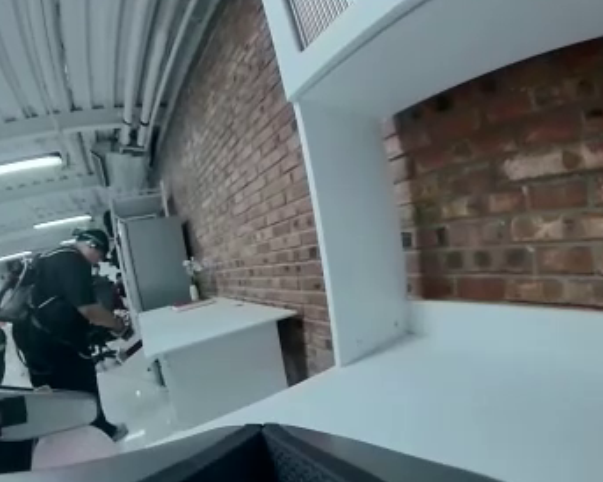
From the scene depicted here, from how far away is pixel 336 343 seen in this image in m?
0.465

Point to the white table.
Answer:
(558, 384)

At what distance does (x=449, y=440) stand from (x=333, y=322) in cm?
27.1

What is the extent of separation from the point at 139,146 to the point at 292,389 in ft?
10.524

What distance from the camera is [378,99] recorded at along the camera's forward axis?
51.6 cm

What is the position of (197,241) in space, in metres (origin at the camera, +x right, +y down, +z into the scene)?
(-0.869, -0.009, 2.143)

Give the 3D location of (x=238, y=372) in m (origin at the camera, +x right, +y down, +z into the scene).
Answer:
(-0.234, 0.487, 0.892)

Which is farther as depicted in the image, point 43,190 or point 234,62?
point 43,190

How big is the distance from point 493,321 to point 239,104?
4.377 feet

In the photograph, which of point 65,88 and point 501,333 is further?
point 65,88

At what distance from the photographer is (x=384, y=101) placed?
1.719 ft

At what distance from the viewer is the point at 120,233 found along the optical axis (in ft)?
6.581

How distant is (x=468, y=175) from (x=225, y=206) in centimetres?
130.0

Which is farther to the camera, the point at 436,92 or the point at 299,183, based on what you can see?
the point at 299,183

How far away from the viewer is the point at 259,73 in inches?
43.05

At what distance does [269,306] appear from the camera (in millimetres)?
1260

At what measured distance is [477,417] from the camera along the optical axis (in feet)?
0.881

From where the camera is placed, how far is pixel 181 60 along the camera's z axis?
1.749 meters
